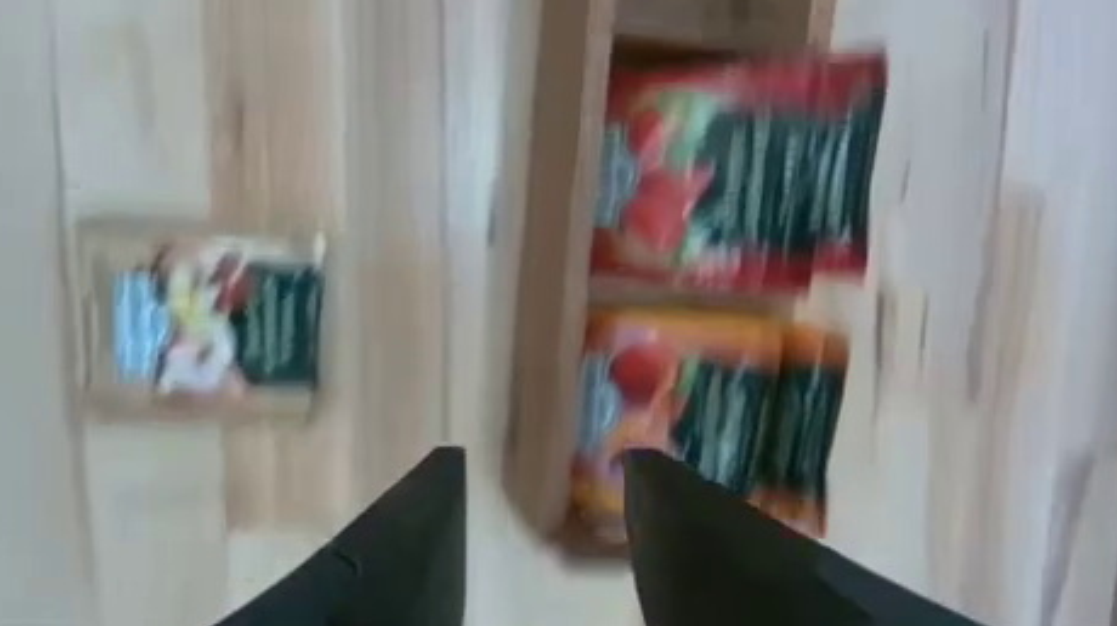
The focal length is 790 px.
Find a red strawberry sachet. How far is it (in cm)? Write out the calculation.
Position in the image: (741, 141)
Opposite edges: (739, 64), (739, 292)
Apparent size = 292 - 64 = 228 px
Real size ≈ 6.8 cm
Depth = focal length × real size / apparent size = 790 × 6.8 / 228 = 23.6 cm
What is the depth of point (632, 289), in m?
0.245
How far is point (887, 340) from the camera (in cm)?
31.8
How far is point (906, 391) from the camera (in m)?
0.324
